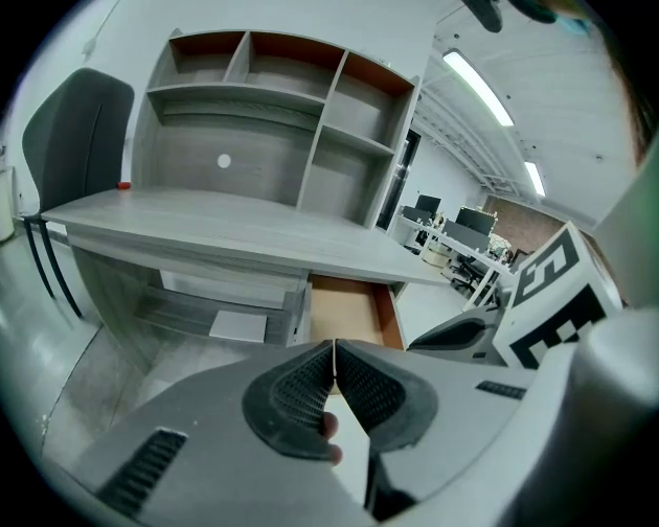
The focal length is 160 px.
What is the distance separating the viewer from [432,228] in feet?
8.19

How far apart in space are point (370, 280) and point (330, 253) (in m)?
0.13

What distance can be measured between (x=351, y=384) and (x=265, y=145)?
2.149 feet

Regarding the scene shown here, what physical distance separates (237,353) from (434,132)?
4430mm

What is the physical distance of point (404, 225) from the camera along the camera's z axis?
3.48 meters

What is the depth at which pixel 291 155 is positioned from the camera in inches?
19.14

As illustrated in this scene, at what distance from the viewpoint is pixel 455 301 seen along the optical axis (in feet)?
6.31

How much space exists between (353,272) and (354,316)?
154 millimetres

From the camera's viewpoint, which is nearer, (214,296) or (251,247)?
(251,247)

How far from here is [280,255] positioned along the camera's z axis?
190 mm

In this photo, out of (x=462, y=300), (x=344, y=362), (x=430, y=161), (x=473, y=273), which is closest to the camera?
(x=344, y=362)

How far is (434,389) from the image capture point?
4.0cm

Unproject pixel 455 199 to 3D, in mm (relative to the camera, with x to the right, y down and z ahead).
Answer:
(3400, -1729, 3411)

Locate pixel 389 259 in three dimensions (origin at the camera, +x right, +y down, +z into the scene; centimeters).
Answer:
(11.8, -0.7, 29.9)

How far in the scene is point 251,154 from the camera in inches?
17.93

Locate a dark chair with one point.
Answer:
(77,138)

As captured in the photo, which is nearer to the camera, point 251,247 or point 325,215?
point 251,247

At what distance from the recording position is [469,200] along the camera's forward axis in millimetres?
3441
